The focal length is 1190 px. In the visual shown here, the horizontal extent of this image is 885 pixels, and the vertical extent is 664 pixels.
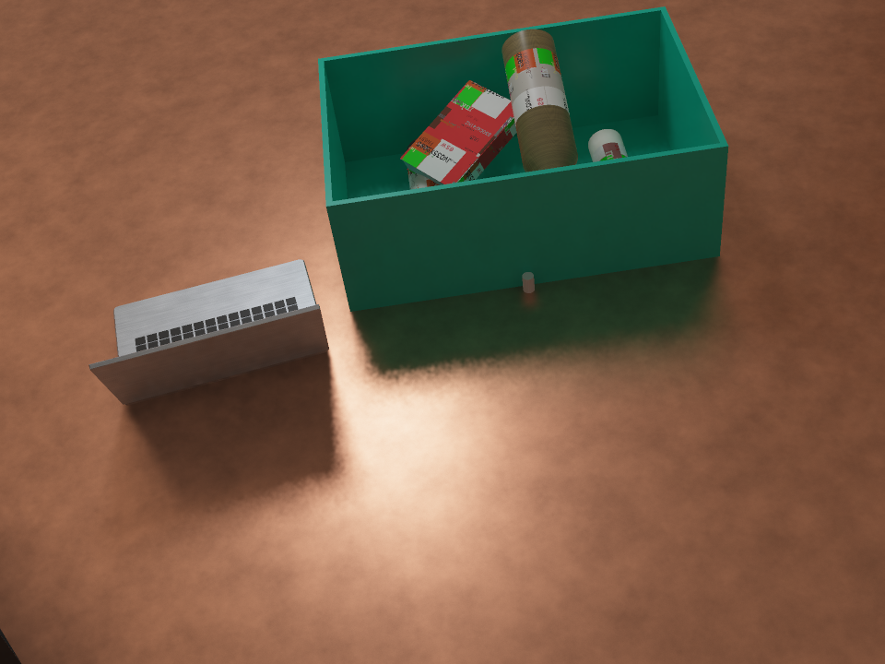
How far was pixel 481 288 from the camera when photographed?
191.1 cm

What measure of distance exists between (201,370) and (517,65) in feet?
2.299

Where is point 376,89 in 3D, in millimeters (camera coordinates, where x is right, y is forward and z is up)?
(-115, 2087, 423)

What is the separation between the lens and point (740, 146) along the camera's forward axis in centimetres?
210.4

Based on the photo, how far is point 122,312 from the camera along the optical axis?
195.8cm

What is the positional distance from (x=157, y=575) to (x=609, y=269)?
0.837 m

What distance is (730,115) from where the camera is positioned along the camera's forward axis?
2168mm

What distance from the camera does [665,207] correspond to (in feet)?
6.004

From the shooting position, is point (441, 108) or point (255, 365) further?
point (441, 108)

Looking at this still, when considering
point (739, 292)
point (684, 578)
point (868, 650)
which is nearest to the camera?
point (868, 650)

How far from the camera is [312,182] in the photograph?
2163 millimetres

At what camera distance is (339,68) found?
204.9cm

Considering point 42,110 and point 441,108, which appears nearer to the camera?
point 441,108

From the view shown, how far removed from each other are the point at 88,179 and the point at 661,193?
3.578 ft

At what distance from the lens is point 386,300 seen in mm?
1908

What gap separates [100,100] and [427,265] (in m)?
0.949

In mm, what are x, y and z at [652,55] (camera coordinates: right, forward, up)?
(368, 2095, 485)

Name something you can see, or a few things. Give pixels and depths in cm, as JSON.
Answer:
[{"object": "laptop", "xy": [216, 347], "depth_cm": 169.0}, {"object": "bottle", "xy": [538, 101], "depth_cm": 188.3}]
